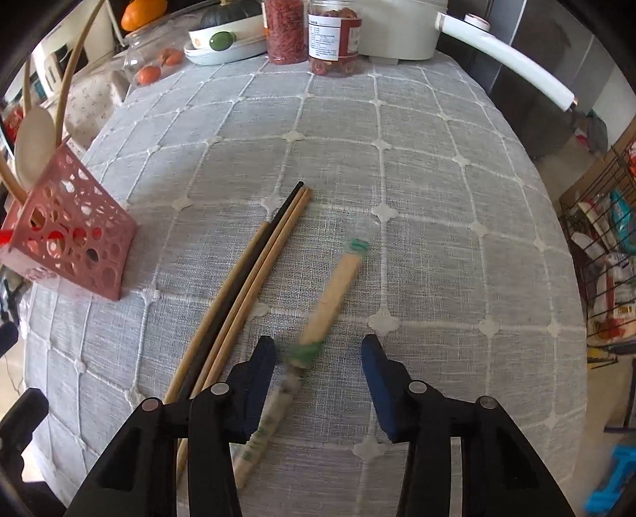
Work out which of pixel <270, 202> and pixel <441, 401> is closer to the camera.
Options: pixel <270, 202> | pixel <441, 401>
Answer: pixel <441, 401>
From the camera, how far is pixel <229, 412>?
Options: 3.7 centimeters | 6.7 centimeters
Answer: 6.7 centimeters
closest to cam between pixel <458, 424> and pixel <448, 112>?
Options: pixel <458, 424> | pixel <448, 112>
Answer: pixel <458, 424>
Estimate how far from the lens pixel <238, 268> is.
Options: 20.9 centimeters | 13.5 centimeters
Answer: 13.5 centimeters
Find the distance between pixel <365, 464> and the camera.
Options: 10.1 centimeters | 6.7 centimeters
Answer: 10.1 centimeters
Distance between pixel <270, 202> and pixel <441, 401> please
Options: 6.8 centimeters | 14.5 centimeters | 21.1 centimeters | 10.0 centimeters
Answer: 14.5 centimeters
